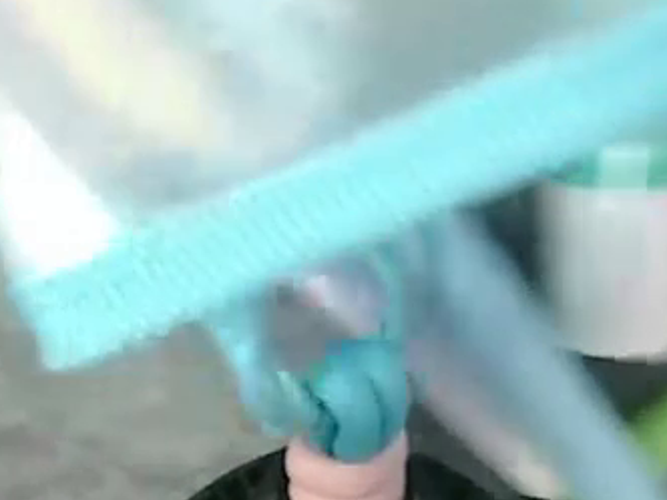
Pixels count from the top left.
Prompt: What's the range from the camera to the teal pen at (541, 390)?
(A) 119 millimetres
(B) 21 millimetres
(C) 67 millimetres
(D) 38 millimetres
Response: (A)

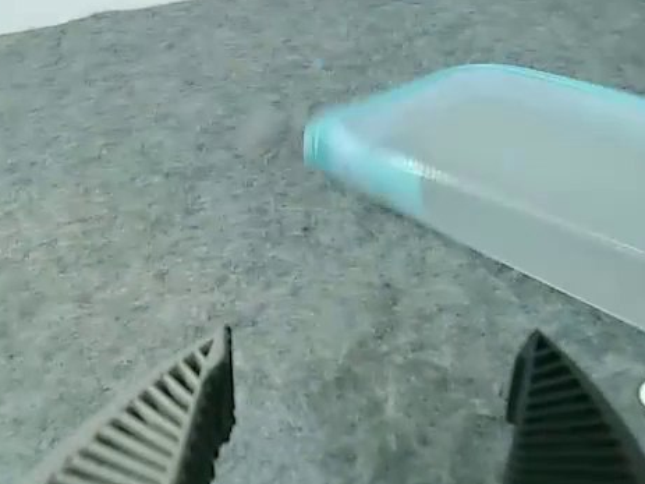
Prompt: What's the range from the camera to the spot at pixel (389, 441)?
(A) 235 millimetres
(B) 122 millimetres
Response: (A)

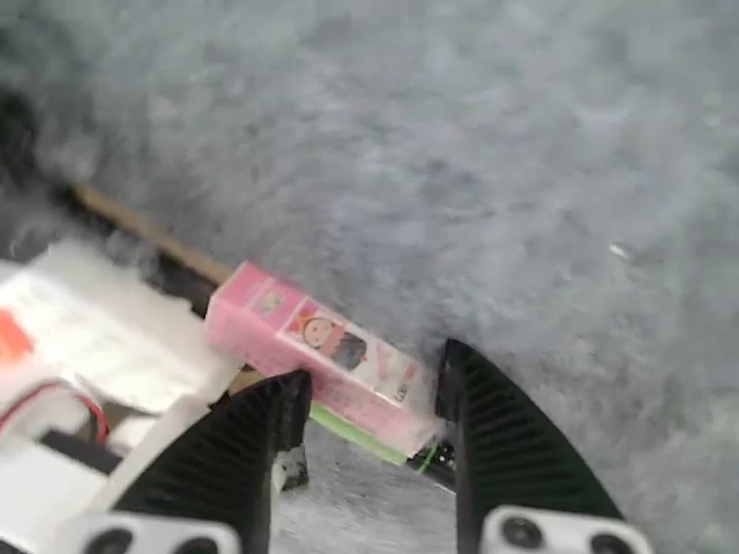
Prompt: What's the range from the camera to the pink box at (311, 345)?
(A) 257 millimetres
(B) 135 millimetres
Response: (B)

